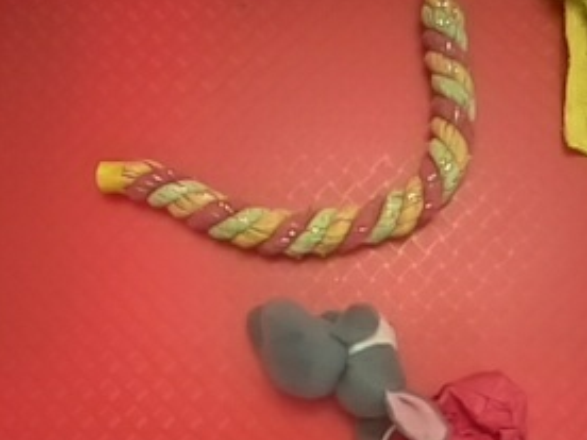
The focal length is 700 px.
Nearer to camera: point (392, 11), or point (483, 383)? Point (483, 383).
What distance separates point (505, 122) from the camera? 0.301 m.
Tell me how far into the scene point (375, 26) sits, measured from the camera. 0.317 m.
